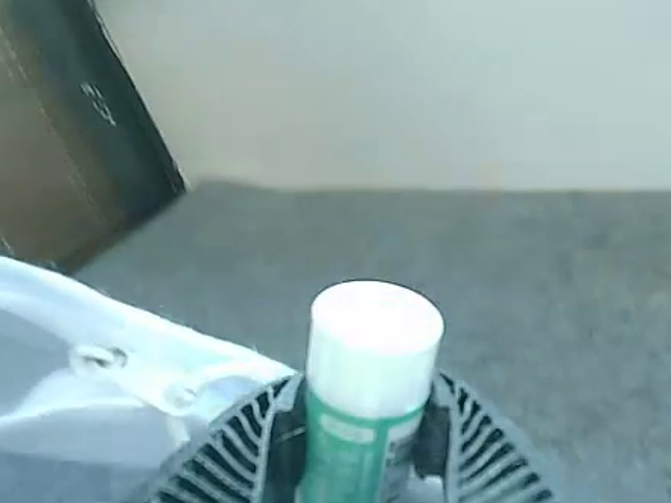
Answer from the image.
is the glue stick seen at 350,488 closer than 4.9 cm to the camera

no

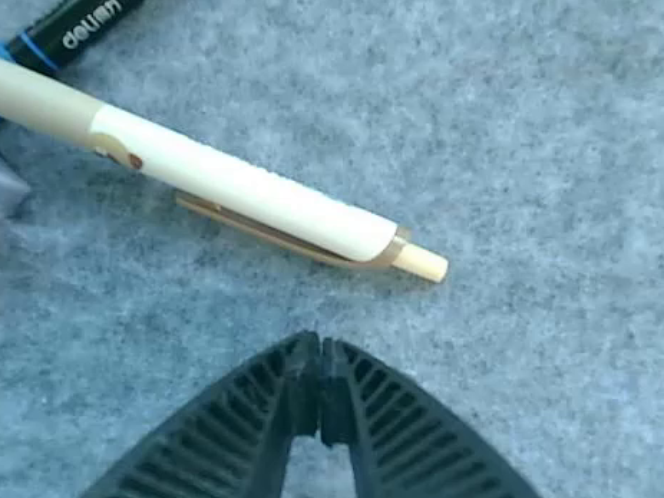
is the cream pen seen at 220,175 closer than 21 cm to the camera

yes

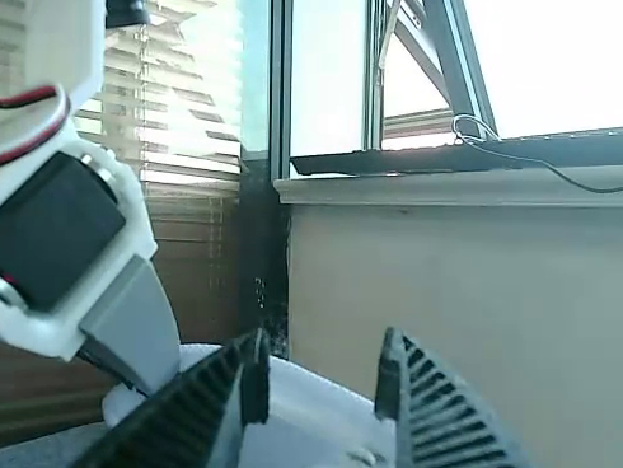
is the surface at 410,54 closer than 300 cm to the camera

yes

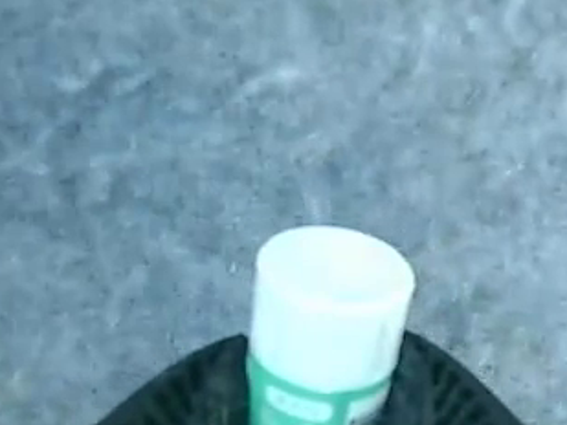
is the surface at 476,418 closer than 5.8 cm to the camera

no

